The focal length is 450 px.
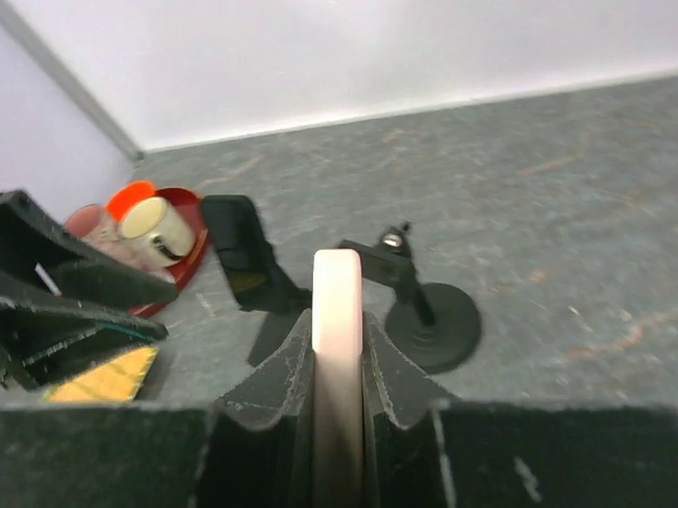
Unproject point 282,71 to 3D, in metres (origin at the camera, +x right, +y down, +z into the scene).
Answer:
(-0.101, -0.328, 0.808)

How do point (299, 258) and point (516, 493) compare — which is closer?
point (516, 493)

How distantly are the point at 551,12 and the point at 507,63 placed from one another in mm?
92

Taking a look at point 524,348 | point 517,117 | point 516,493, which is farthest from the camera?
point 517,117

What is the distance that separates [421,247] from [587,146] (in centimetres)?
26.2

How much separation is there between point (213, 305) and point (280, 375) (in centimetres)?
60.4

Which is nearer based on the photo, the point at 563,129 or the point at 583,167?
the point at 583,167

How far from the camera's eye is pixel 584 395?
0.421m

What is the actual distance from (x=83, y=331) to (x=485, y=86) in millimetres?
688

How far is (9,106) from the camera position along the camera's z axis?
2.770 ft

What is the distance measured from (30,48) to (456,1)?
2.615 ft

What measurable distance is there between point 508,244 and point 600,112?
0.254m

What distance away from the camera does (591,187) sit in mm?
554

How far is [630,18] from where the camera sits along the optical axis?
1.970ft

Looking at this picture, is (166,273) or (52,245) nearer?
(52,245)

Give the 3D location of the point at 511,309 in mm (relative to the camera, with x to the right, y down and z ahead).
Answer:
(193, 62, 498)

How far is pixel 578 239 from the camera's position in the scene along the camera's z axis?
1.702 feet

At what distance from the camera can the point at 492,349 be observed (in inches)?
18.88

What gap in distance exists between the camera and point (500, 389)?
0.452 m

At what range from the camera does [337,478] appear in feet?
0.320

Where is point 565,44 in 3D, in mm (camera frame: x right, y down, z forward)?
(331, -307, 647)

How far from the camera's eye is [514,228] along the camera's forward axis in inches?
21.97

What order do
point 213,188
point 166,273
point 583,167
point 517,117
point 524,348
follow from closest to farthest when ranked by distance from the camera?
point 524,348 < point 583,167 < point 517,117 < point 166,273 < point 213,188
